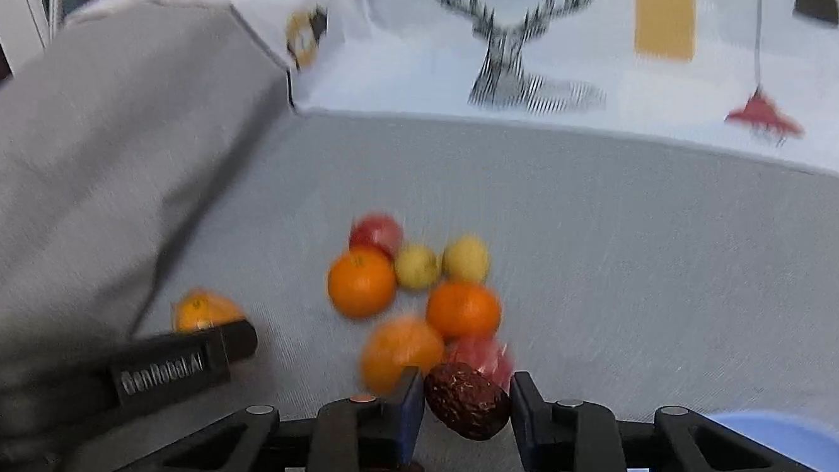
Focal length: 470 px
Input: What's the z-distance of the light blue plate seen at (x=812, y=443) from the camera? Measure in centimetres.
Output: About 15.8 cm.
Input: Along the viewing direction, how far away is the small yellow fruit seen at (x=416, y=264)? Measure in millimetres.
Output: About 254 mm.
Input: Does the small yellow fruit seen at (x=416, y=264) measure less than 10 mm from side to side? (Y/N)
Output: N.
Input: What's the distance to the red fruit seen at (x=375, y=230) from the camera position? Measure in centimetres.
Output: About 27.0 cm.
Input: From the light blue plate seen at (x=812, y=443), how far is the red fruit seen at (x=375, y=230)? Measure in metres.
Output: About 0.255 m.
